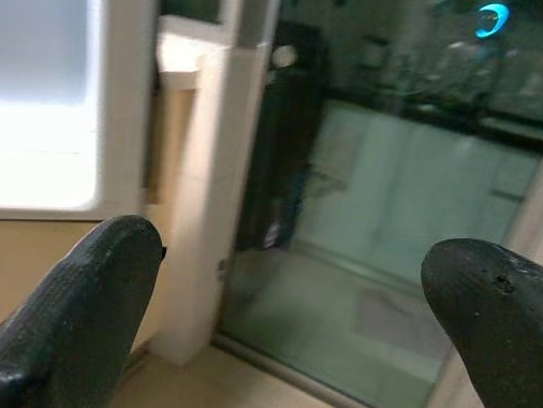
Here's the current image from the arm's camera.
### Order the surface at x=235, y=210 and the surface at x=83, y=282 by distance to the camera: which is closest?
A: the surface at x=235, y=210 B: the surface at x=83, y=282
B

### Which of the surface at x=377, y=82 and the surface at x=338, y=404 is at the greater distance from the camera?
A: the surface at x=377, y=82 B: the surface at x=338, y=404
B

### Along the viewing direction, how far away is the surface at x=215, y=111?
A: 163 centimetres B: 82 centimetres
B

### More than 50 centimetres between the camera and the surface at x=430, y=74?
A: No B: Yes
B

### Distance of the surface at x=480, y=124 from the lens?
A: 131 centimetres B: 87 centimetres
B

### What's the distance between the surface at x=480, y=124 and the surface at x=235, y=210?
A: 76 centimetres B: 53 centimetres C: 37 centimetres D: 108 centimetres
B

